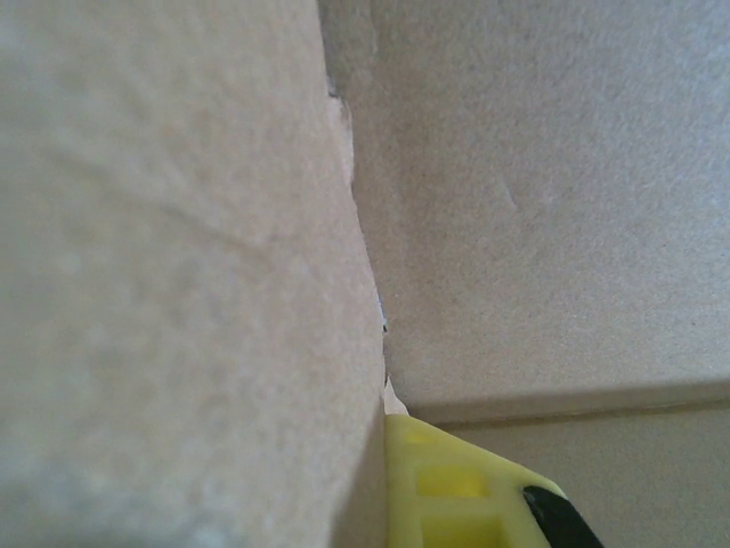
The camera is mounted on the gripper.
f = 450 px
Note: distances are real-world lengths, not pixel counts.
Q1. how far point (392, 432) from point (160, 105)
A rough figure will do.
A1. approx. 6 cm

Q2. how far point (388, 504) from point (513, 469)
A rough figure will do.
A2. approx. 2 cm

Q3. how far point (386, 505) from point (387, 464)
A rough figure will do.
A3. approx. 1 cm

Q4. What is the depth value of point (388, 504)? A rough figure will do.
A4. approx. 6 cm

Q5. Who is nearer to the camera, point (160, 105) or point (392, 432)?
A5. point (160, 105)

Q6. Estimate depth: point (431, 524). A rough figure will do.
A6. approx. 6 cm

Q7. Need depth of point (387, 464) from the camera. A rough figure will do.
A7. approx. 7 cm

